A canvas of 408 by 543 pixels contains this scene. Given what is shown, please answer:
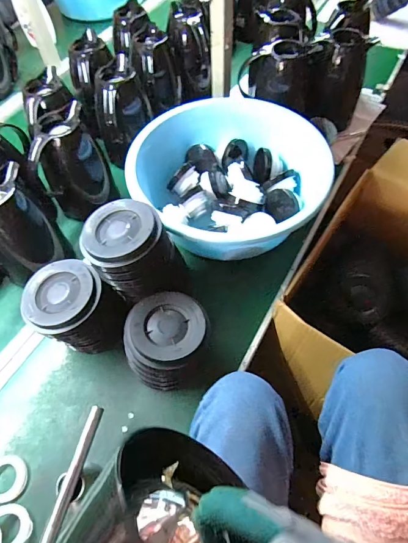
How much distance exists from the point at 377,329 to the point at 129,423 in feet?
1.763

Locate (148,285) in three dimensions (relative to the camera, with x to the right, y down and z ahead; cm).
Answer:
(-9.5, 2.3, 61.2)

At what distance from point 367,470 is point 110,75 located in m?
0.810

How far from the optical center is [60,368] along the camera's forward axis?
60.3cm

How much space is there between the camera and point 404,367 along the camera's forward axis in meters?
0.445

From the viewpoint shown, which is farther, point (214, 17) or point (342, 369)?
point (214, 17)

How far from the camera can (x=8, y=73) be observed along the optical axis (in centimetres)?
100.8

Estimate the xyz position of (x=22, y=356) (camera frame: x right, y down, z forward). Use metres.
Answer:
(-0.311, 0.145, 0.614)

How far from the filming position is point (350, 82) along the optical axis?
81.4 cm

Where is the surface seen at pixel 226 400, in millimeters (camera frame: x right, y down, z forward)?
(29, 165, 459)

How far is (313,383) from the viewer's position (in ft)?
2.041

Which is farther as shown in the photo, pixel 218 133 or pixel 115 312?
pixel 218 133

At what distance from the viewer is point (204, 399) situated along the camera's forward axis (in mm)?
495

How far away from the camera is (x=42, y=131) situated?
25.05 inches

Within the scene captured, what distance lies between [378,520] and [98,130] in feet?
2.748

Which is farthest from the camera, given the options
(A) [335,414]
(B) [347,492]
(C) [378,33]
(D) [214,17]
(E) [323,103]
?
(C) [378,33]

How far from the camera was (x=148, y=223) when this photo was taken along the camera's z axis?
0.519 metres

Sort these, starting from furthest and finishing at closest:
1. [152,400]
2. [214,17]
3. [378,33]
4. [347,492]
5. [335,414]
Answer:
1. [378,33]
2. [214,17]
3. [152,400]
4. [335,414]
5. [347,492]

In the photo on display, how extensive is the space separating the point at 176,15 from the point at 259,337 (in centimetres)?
80.9

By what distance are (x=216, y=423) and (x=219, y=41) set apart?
74.3 cm

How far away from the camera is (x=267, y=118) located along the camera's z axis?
77.1 centimetres

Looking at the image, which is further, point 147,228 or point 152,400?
point 152,400

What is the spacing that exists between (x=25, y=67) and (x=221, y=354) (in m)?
1.101
